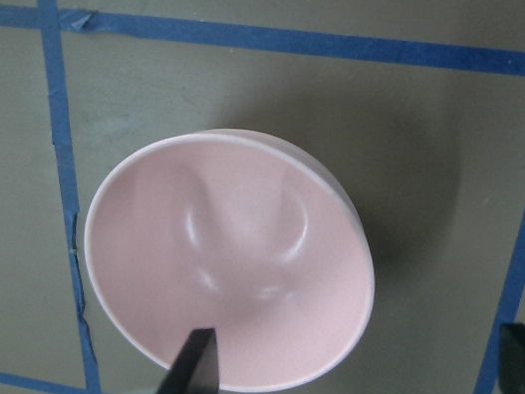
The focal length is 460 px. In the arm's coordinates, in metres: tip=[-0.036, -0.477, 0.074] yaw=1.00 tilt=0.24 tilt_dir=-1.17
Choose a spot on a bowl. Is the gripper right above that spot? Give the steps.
Bowl: pixel (222, 228)
Going straight down, the gripper lands at: (359, 301)
Offset right in the image: about -0.073 m
Offset up in the image: about 0.007 m
Image right, in the arm's axes = (cos(yaw), sin(yaw)) = (cos(1.00), sin(1.00)) = (0.540, 0.841)
Image up, in the arm's axes = (-sin(yaw), cos(yaw)) = (-0.841, 0.540)
Move = offset right * image right + offset up * image up = -0.073 * (0.540, 0.841) + 0.007 * (-0.841, 0.540) = (-0.045, -0.058) m
Goal = tip + move = (-0.036, -0.477) + (-0.045, -0.058) = (-0.081, -0.535) m
Distance to move = sqrt((-0.045)^2 + (-0.058)^2) = 0.073 m
Lined up (within 0.02 m)? 0.073 >= 0.02, so no
